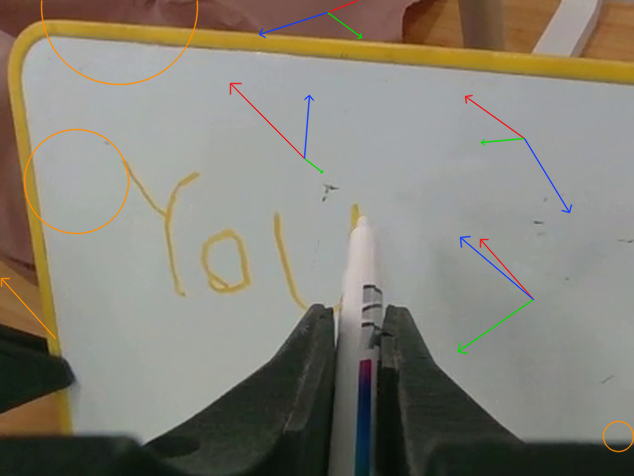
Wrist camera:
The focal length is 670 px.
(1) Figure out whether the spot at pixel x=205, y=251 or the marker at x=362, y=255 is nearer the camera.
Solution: The marker at x=362, y=255 is in front.
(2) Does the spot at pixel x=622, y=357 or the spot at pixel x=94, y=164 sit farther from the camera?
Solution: The spot at pixel x=94, y=164 lies farther out.
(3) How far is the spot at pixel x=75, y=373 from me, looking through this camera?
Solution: Estimated at 31.5 centimetres.
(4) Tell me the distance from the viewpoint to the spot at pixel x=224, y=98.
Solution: Roughly 23.8 centimetres from the viewpoint.
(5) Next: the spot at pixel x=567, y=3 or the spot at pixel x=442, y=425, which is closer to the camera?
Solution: The spot at pixel x=442, y=425, it seems.
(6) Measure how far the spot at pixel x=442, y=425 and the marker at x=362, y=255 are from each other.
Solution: Estimated: 8.9 centimetres.
